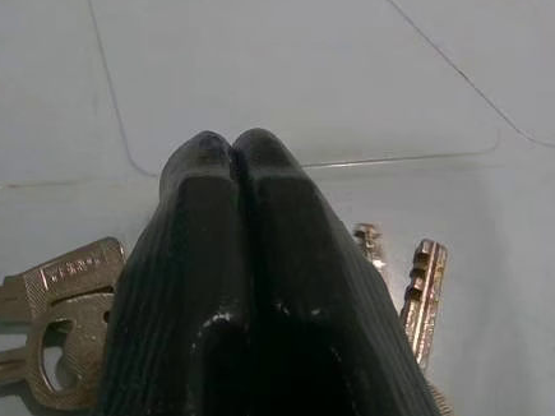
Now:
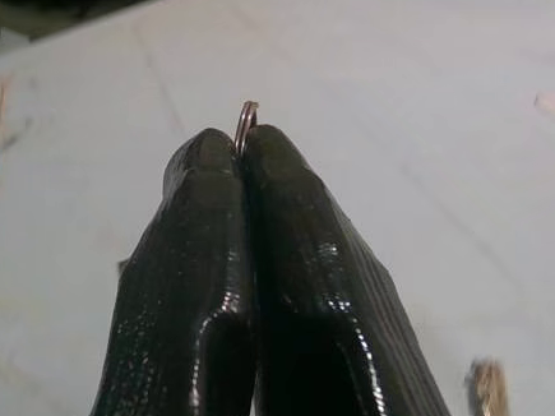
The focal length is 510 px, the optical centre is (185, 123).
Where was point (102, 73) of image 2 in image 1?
out of view
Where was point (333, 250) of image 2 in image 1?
on the gripper
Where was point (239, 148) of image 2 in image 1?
on the gripper
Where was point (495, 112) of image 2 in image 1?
out of view
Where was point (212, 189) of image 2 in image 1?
on the gripper
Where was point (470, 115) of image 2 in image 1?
out of view
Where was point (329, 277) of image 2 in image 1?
on the gripper
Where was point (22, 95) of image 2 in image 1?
out of view
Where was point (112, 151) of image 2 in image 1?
out of view
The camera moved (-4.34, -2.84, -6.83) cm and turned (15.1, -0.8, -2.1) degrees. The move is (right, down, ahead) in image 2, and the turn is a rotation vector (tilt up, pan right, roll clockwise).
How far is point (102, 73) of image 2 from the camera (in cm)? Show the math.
Match in image 1: out of view, so can't triangulate
Depth ≈ 38.2 cm
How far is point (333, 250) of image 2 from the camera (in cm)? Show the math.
Match in image 1: it moves with the camera, so can't triangulate
Depth ≈ 6.2 cm
